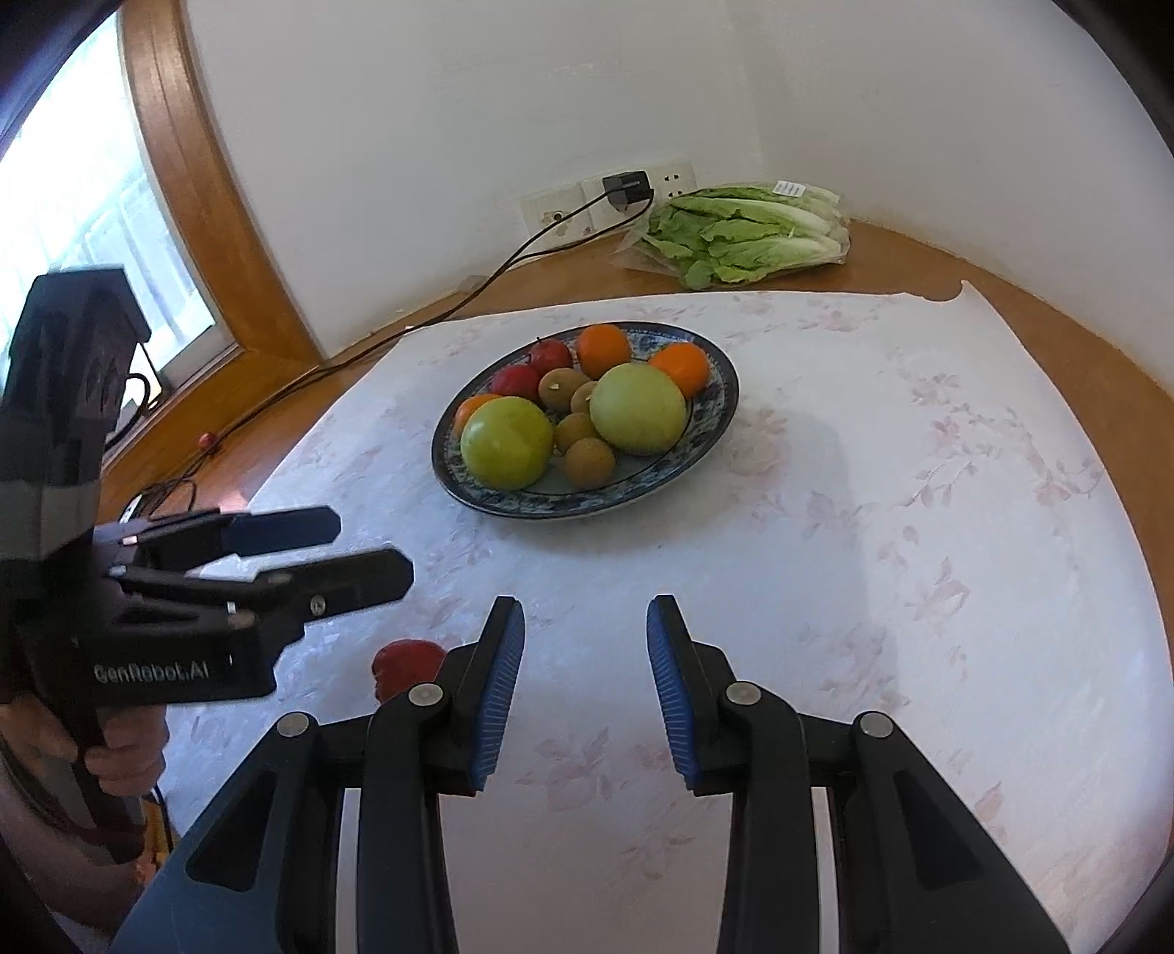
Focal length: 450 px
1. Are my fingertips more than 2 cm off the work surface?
Yes
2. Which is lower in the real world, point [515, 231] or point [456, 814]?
Point [456, 814]
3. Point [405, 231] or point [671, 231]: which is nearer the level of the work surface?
Point [671, 231]
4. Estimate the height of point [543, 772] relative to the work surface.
0.0 cm
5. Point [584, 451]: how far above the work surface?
2.5 cm
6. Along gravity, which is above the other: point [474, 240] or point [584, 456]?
Point [474, 240]
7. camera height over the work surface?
15.4 cm
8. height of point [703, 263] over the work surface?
1.8 cm
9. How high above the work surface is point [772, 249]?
2.9 cm
